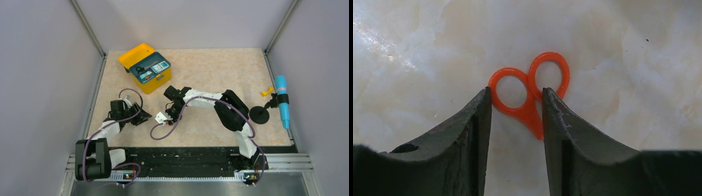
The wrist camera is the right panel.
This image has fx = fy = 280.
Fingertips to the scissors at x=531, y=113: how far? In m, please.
0.016 meters.
